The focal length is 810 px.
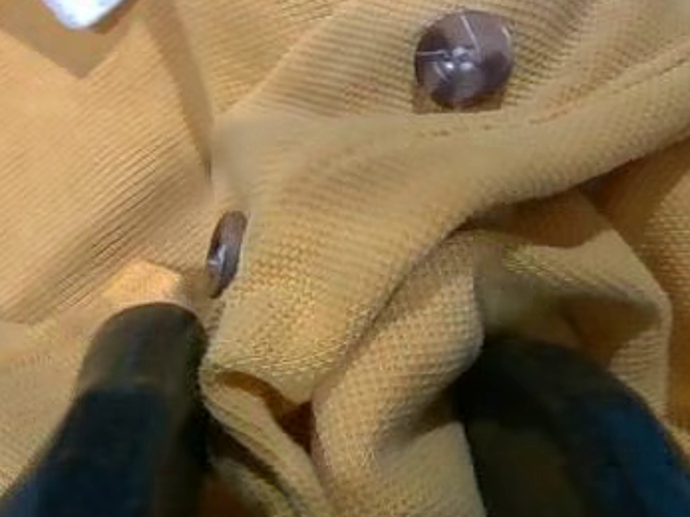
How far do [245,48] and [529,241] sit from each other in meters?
0.049

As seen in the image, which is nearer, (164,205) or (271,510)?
(271,510)

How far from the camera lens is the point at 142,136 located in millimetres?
128

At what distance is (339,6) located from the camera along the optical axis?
0.340 feet

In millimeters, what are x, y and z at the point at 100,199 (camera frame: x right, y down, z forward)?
(-39, -9, 127)

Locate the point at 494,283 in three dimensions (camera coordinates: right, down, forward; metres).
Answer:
(0.015, 0.003, 0.085)

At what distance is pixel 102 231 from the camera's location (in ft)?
0.410

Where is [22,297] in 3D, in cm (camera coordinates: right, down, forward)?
(-5.1, 0.6, 12.4)

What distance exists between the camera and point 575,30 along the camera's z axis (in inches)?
3.87

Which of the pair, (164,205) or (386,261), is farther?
(164,205)

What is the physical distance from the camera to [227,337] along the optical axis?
0.275 feet

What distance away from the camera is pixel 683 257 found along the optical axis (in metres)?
0.098

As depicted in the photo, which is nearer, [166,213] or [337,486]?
[337,486]

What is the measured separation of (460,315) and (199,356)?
2.7 centimetres

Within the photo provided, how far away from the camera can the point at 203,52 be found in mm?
116

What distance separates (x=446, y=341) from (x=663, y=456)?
0.022 m

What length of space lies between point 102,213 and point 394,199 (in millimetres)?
59

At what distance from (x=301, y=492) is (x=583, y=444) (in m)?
0.027

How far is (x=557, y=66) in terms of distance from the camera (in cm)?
9.6

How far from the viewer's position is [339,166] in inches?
3.57
